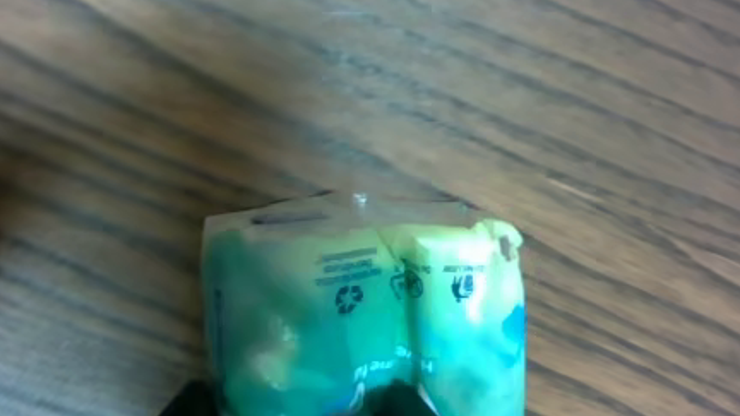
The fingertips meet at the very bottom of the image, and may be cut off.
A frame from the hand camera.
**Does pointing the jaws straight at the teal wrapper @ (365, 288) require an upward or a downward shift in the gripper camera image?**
up

